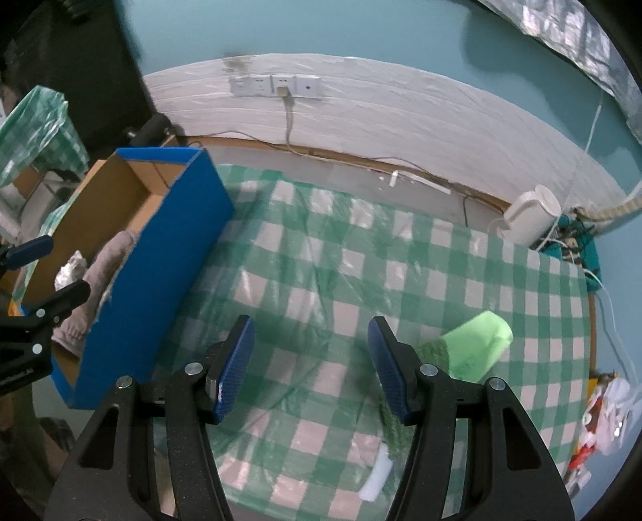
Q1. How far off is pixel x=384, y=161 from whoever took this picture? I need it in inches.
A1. 32.4 inches, roughly.

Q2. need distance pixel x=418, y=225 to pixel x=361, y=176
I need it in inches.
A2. Just about 23.9 inches.

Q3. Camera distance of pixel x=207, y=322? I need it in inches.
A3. The camera is 9.8 inches from pixel x=207, y=322.

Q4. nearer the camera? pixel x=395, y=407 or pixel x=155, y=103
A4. Pixel x=395, y=407 is the nearer one.

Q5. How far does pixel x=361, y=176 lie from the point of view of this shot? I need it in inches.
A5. I'd say 33.3 inches.

